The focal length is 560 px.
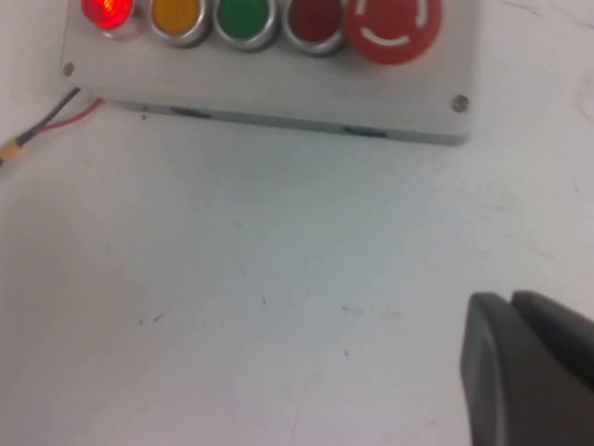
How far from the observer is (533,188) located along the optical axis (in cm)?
29.5

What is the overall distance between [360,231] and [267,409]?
11.6 cm

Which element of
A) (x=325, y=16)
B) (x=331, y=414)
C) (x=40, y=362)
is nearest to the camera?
(x=325, y=16)

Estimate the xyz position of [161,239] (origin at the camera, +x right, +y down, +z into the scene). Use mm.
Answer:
(-79, 6, 346)

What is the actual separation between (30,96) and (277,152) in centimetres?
17.6

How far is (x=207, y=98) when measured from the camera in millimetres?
275

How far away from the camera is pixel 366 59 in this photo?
0.254 metres

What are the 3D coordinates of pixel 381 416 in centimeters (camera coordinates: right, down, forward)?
(5.1, 10.3, 30.9)

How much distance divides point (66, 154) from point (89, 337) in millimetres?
118

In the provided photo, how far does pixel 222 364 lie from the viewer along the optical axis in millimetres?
334

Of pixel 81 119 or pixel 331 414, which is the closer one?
pixel 331 414

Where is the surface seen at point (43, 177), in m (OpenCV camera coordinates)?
(-0.160, -0.034, 0.368)

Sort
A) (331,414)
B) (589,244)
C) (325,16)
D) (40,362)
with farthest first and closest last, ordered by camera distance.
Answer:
(40,362)
(331,414)
(589,244)
(325,16)

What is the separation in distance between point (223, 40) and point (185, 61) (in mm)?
22

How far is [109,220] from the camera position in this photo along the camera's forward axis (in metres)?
0.355

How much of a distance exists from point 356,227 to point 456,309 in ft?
0.228

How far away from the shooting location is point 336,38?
0.814 ft

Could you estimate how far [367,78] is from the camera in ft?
0.833

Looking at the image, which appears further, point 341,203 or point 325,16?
point 341,203

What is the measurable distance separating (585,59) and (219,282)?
233 millimetres

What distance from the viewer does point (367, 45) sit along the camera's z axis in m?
0.237

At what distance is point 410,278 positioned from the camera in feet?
1.015

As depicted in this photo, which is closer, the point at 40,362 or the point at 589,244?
the point at 589,244
